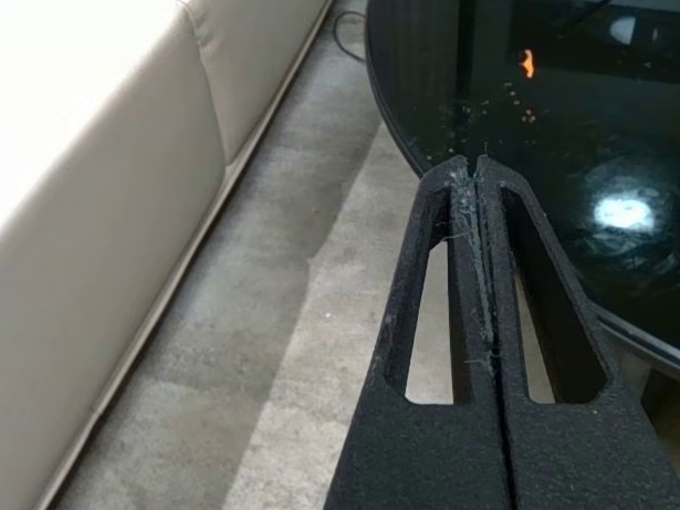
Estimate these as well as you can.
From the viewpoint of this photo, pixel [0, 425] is 66.4 cm away.
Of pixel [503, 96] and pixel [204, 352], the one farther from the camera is pixel [204, 352].
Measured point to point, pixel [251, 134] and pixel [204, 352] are 35.3 cm apart.
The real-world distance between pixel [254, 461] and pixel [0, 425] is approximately 31.8 cm.
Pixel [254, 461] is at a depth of 89.5 cm.
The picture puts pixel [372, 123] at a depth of 130.0 cm.
